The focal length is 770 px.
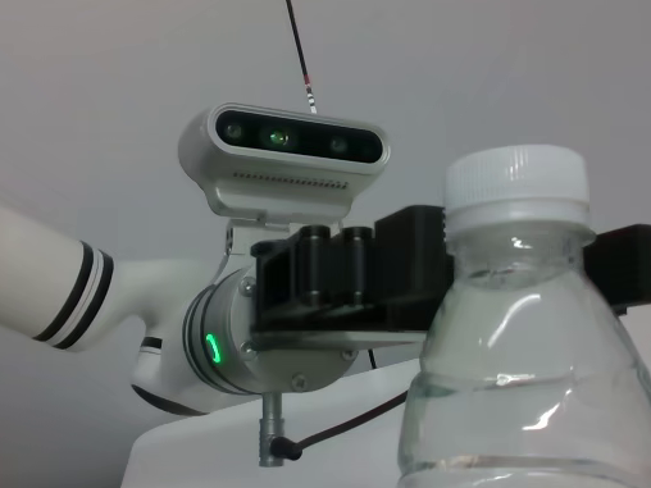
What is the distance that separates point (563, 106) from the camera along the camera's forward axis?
724 millimetres

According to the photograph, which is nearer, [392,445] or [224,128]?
[224,128]

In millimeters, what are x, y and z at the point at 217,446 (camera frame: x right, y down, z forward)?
(-96, 179, 683)

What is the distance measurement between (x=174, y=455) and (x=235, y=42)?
36.6 cm

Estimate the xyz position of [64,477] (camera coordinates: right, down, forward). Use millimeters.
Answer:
(-256, 230, 764)

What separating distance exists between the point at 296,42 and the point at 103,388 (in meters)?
0.371

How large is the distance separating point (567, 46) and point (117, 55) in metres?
0.397

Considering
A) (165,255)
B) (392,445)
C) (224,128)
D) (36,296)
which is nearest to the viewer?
(224,128)

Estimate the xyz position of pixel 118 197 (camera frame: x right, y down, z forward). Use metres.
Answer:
(-0.186, -0.041, 0.703)

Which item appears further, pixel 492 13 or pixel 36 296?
pixel 492 13

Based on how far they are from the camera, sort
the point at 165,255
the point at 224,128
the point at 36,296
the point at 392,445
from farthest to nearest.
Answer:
the point at 165,255 → the point at 392,445 → the point at 36,296 → the point at 224,128

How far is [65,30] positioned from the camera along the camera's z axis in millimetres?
664

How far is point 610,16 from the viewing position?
704mm

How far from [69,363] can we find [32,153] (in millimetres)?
198

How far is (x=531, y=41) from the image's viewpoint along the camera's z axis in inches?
27.77

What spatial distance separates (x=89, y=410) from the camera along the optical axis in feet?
2.453

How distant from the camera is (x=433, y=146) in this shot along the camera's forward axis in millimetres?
726

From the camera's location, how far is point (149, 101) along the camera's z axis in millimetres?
686

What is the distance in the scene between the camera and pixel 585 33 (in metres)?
0.707

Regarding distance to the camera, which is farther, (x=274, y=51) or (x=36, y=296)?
(x=274, y=51)

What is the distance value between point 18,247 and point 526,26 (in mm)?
495

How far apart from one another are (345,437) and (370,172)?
1.243ft

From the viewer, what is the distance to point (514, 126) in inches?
28.57
